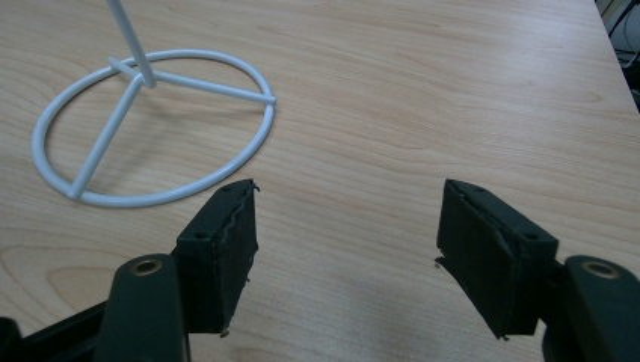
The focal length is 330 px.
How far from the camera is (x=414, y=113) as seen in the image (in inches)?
8.04

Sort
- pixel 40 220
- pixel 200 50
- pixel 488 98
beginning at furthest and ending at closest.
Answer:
pixel 200 50, pixel 488 98, pixel 40 220

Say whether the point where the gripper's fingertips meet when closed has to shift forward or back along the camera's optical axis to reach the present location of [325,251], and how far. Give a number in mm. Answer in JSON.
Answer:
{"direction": "forward", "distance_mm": 33}

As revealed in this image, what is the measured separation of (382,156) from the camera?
182 millimetres

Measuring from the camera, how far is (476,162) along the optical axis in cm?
18.0

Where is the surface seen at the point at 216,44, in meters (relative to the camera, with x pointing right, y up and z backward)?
(-0.079, 0.105, -0.252)

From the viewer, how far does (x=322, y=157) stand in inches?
7.08

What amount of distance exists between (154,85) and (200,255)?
140 millimetres

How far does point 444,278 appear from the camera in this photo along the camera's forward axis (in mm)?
139

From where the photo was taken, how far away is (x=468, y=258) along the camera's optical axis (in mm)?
84

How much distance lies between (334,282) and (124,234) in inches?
3.84

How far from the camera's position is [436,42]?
257 millimetres

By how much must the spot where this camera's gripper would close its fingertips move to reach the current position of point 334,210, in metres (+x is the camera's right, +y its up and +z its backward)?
(-0.002, -0.008, -0.047)

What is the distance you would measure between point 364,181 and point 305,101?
2.82 inches

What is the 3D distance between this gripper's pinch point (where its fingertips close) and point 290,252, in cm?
4.7

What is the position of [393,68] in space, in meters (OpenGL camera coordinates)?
(0.053, 0.080, -0.234)

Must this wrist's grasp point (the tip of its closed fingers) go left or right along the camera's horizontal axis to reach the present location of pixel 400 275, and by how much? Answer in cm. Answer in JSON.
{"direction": "right", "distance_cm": 2.6}

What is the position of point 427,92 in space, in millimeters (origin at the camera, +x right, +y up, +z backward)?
(72, 58, -217)

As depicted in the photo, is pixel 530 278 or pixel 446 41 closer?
pixel 530 278

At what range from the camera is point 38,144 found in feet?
0.580

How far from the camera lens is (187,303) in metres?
0.068

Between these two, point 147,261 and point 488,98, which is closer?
point 147,261

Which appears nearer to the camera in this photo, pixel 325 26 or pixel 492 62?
pixel 492 62

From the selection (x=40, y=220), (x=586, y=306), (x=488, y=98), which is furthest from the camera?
(x=488, y=98)

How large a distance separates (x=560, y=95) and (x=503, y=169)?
0.090 m

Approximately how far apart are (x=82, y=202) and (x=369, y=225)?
5.50 inches

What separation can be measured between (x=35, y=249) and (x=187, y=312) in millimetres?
125
